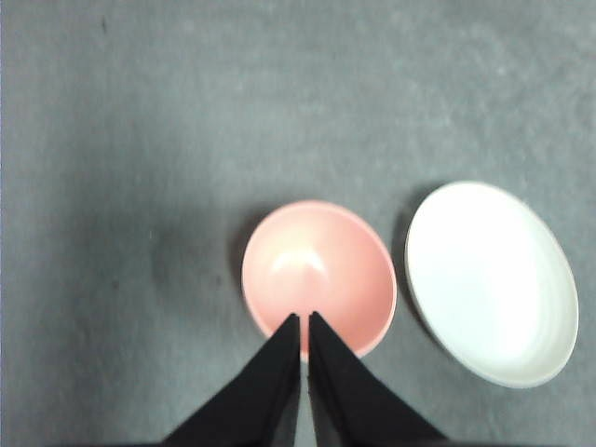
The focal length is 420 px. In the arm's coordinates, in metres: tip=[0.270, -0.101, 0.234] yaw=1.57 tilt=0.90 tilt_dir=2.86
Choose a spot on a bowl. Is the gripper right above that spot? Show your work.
Bowl: pixel (313, 256)
Going straight down, the gripper lands at: (205, 400)
Offset right in the image ≈ 0.075 m
Offset up in the image ≈ 0.115 m
Image right, in the arm's axes = (cos(yaw), sin(yaw)) = (cos(1.57), sin(1.57)) = (0.001, 1.000)
Image up, in the arm's axes = (-sin(yaw), cos(yaw)) = (-1.000, 0.001)
Move = offset right · image right + offset up · image up = 0.075 · (0.001, 1.000) + 0.115 · (-1.000, 0.001) = (-0.115, 0.075) m
New position = tip + move = (0.270, -0.101) + (-0.115, 0.075) = (0.155, -0.026) m
Length of the move = √((-0.115)² + 0.075²) = 0.137 m
Lined up (within 0.02 m)? 0.137 ≥ 0.02, so no
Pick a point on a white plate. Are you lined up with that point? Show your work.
White plate: pixel (491, 278)
Going straight down, the gripper lands at: (205, 400)
Offset right in the image ≈ 0.271 m
Offset up in the image ≈ 0.123 m
Image right, in the arm's axes = (cos(yaw), sin(yaw)) = (cos(1.57), sin(1.57)) = (0.001, 1.000)
Image up, in the arm's axes = (-sin(yaw), cos(yaw)) = (-1.000, 0.001)
Move = offset right · image right + offset up · image up = 0.271 · (0.001, 1.000) + 0.123 · (-1.000, 0.001) = (-0.123, 0.271) m
New position = tip + move = (0.270, -0.101) + (-0.123, 0.271) = (0.147, 0.170) m
Length of the move = √((-0.123)² + 0.271²) = 0.298 m
Lined up (within 0.02 m)? 0.298 ≥ 0.02, so no
